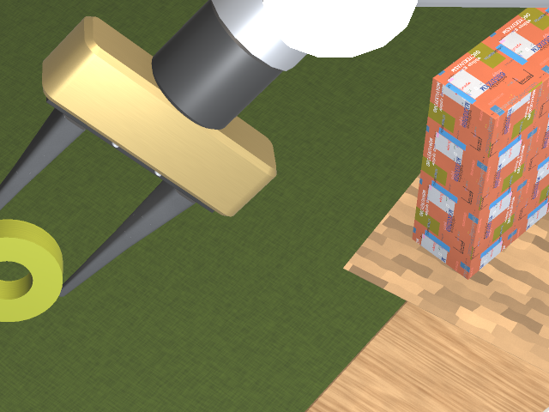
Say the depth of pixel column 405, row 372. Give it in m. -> 1.40
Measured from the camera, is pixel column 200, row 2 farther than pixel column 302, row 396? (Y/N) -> Y
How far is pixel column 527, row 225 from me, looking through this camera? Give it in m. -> 1.49
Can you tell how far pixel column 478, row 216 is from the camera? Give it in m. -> 1.40
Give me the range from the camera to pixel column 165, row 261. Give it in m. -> 2.32
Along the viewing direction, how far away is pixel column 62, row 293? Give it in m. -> 1.12
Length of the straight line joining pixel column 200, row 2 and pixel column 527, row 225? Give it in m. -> 1.27
